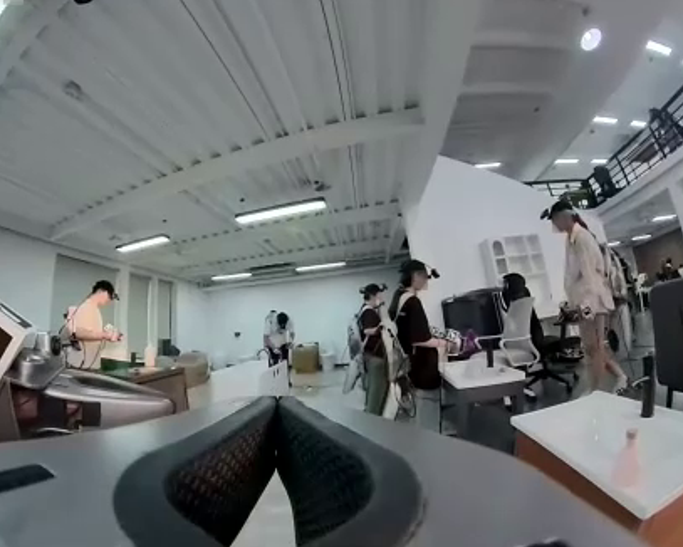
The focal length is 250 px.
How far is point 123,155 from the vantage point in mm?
1829

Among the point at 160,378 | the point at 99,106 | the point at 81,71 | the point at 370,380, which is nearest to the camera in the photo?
the point at 81,71

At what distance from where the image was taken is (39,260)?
2287 mm

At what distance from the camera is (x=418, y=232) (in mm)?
3656

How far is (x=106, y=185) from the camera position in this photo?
2133mm

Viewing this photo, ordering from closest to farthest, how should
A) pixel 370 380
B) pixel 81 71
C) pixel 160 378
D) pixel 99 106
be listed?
1. pixel 81 71
2. pixel 99 106
3. pixel 160 378
4. pixel 370 380

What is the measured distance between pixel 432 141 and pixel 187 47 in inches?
87.07

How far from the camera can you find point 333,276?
609.2 cm

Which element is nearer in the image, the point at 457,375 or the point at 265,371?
the point at 457,375

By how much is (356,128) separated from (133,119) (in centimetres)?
201.0

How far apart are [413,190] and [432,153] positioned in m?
0.80

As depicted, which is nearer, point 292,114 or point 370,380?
point 292,114

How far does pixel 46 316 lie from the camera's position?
2320 millimetres

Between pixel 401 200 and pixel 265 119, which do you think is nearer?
pixel 265 119

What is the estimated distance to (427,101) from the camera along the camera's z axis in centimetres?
189.0

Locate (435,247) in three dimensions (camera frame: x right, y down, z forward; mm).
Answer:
(1481, -400, 4031)

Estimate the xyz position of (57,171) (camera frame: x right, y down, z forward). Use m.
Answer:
(-3.084, -1.184, 1.598)

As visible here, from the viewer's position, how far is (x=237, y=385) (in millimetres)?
3200

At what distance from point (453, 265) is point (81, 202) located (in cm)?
558.5

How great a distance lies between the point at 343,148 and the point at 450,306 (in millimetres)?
2245

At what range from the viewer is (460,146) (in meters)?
6.63

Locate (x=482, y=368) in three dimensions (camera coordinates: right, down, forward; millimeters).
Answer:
(978, 631, 1655)

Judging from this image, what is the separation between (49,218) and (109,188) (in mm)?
1609
